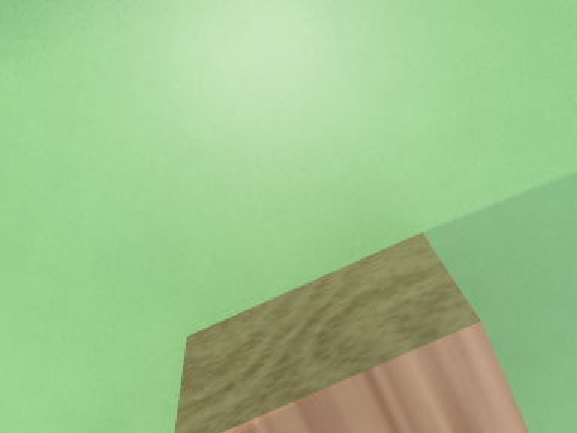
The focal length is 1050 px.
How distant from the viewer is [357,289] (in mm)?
212

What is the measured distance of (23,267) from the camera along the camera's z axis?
22.5cm

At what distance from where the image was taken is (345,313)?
0.202 meters

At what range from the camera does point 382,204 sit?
226mm

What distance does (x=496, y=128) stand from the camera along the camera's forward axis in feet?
0.732

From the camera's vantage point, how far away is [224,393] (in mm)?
192

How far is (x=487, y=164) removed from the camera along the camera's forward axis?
22.5cm

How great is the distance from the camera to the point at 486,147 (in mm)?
224

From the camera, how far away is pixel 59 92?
0.711 ft
